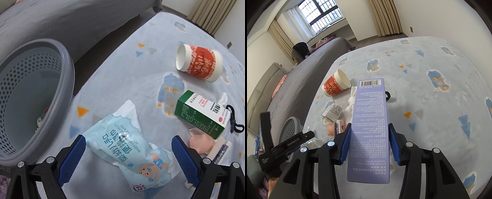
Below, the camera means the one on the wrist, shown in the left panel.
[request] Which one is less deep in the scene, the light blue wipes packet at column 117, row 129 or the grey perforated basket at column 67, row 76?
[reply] light blue wipes packet
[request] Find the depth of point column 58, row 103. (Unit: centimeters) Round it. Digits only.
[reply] 14
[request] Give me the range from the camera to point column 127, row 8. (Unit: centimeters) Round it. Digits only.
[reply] 61
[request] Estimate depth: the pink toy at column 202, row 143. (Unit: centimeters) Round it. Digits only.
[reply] 12
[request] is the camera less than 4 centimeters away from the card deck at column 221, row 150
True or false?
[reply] False
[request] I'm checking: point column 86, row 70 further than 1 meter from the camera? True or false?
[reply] False
